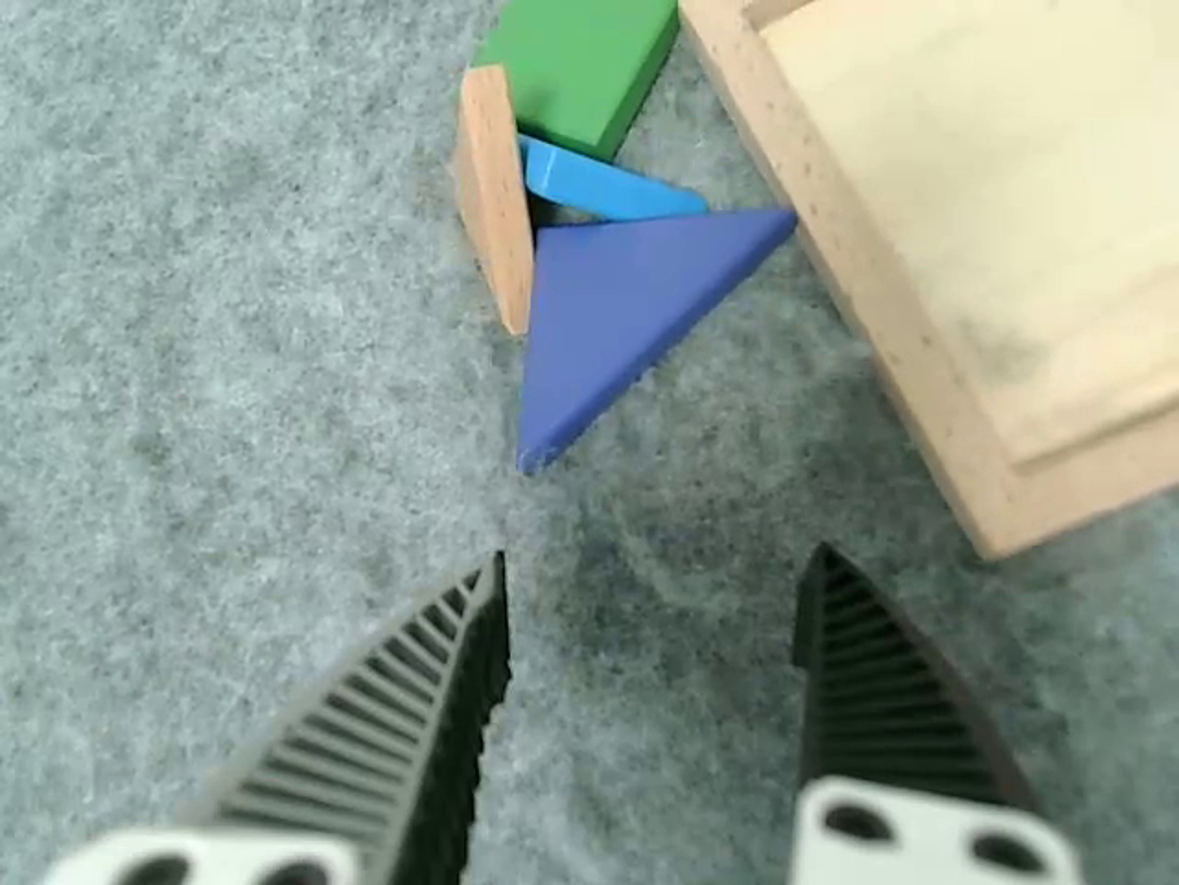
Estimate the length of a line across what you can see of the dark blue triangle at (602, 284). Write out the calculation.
Real span ≈ 3.0 cm
Endpoints: (548, 227), (666, 351)
Span in the image = √((666 - 548)² + (351 - 227)²) = 171 px
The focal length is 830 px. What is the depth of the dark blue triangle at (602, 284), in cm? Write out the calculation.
Distance = focal length × real span / span in the image = 830 × 3.0 / 171 = 14.6 cm
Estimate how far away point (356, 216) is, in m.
0.163
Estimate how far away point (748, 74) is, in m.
0.144
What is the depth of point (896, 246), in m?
0.135
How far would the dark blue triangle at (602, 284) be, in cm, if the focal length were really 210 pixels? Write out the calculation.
Distance = focal length × real span / span in the image = 210 × 3.0 / 171 = 3.7 cm
